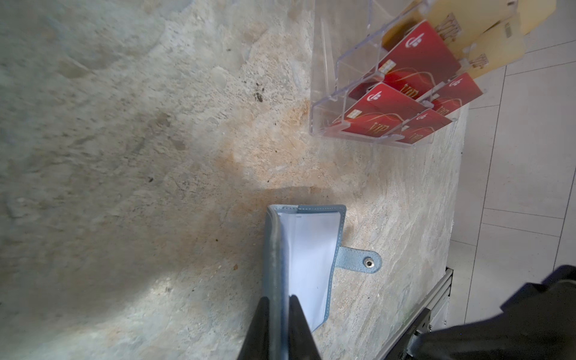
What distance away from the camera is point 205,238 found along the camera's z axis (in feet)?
0.405

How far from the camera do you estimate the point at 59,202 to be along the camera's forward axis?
0.275 feet

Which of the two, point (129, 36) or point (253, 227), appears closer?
point (129, 36)

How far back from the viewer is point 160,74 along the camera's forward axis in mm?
100

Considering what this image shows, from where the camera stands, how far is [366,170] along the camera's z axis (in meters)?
0.230

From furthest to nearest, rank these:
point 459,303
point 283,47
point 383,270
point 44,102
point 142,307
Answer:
point 459,303
point 383,270
point 283,47
point 142,307
point 44,102

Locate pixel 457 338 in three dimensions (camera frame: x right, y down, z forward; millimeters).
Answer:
(87, 66, 96)

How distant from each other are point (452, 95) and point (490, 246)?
1.780 feet

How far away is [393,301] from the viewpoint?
1.108ft

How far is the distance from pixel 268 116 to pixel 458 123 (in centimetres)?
51.3

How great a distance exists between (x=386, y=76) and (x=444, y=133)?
1.155 ft

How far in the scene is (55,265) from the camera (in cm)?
8.5

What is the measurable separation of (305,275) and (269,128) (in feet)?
0.358

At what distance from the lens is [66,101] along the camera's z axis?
3.21 inches

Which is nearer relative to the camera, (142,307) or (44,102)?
(44,102)

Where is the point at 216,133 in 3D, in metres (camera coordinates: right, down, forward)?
(-0.037, -0.032, 0.120)

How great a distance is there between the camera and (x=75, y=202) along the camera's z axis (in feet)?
0.284

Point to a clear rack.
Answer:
[324,78]
